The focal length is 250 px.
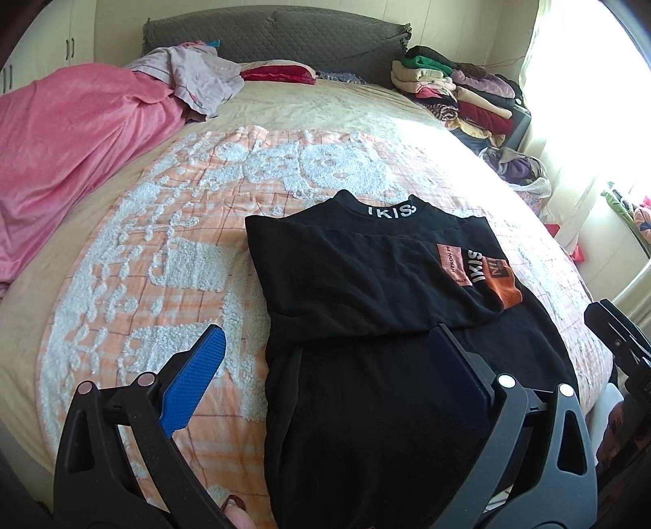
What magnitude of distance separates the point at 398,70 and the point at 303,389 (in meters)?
2.089

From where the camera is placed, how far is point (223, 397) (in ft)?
0.566

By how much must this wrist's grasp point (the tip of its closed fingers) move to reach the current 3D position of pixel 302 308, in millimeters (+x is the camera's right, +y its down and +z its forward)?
(-19, 8, 90)

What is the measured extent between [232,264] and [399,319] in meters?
0.190

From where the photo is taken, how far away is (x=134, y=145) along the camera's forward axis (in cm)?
41.8

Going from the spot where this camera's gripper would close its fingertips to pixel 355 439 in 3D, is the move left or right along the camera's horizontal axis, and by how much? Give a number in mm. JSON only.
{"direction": "right", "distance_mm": 23}

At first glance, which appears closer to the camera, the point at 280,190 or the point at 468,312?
the point at 468,312

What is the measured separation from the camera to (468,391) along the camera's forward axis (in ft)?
0.218

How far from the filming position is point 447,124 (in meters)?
1.349

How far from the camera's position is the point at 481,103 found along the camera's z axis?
1248 millimetres

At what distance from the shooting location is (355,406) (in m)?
0.173

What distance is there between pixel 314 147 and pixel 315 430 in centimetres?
52.2

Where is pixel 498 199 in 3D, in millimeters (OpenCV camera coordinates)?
(459, -160, 535)

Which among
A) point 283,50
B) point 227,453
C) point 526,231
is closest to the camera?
point 227,453

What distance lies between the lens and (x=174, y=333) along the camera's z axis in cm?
20.6

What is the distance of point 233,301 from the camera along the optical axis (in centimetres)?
24.3

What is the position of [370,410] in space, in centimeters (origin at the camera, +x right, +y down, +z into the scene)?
(3.6, 12.0, 17.2)

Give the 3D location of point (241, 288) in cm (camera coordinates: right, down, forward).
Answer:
(-8.9, 3.0, 25.5)

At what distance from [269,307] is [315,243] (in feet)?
0.287

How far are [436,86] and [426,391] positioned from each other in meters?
1.793

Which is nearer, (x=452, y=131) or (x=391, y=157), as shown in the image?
(x=391, y=157)

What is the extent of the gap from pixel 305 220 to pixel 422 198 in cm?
25.5

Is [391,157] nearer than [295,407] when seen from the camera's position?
No

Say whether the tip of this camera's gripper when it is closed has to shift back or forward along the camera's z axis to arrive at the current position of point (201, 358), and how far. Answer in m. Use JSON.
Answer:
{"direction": "back", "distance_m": 0.043}

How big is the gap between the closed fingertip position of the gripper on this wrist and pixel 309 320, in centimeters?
8.3

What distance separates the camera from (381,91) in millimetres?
1305

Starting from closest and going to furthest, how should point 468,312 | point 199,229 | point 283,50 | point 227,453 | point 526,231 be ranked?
point 227,453 < point 468,312 < point 199,229 < point 526,231 < point 283,50
